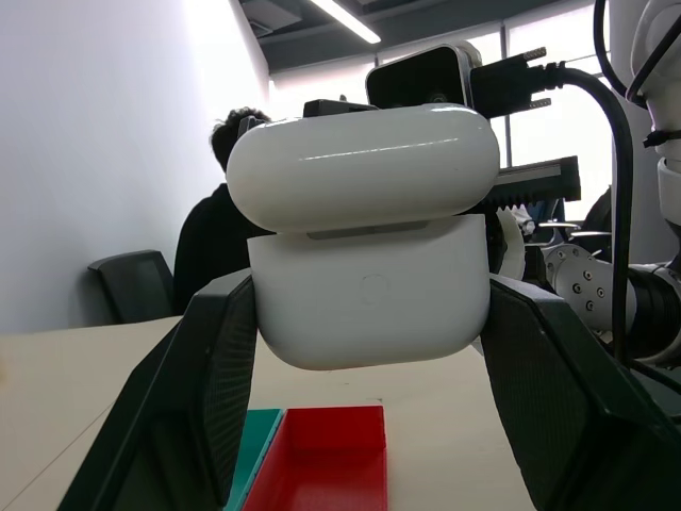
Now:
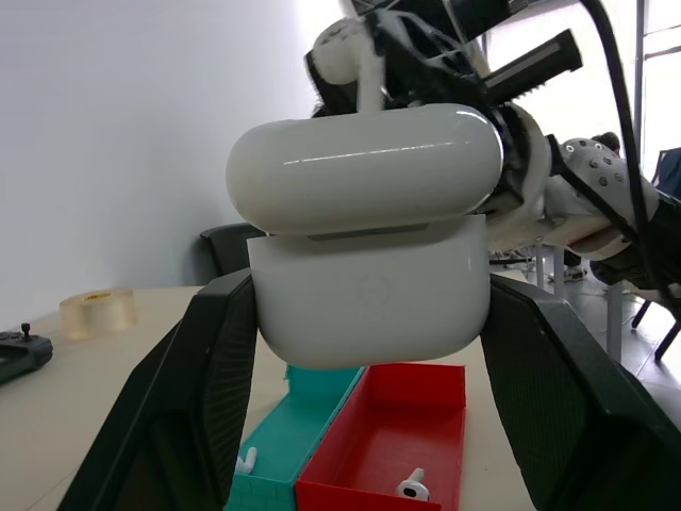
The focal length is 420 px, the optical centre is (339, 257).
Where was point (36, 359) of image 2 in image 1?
out of view
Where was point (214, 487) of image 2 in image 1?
on the gripper
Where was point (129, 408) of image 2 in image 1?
on the gripper
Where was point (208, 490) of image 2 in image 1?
on the gripper
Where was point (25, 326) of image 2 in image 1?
out of view
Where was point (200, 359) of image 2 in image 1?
on the gripper
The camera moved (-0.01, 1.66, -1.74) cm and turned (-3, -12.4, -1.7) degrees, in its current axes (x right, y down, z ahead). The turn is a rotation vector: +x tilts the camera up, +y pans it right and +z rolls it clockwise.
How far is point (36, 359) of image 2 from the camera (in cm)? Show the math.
Same point in image 1: out of view, so can't triangulate
Depth by eye ≈ 53.6 cm
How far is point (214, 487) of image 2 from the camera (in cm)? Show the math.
Same point in image 1: it moves with the camera, so can't triangulate
Depth by eye ≈ 6.7 cm
